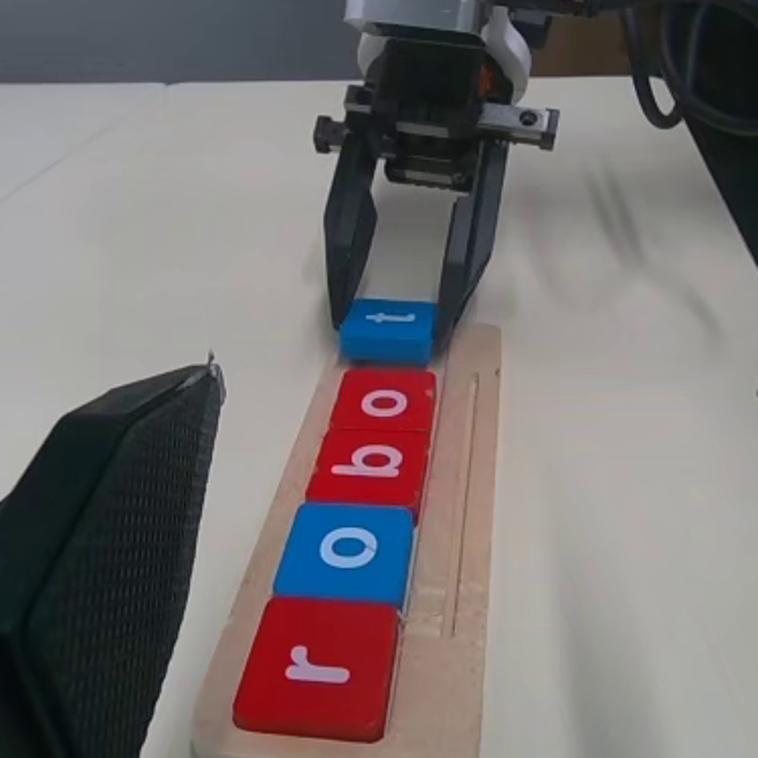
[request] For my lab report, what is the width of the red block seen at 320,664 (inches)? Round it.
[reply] 1
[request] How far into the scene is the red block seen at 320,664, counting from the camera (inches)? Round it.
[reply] 7
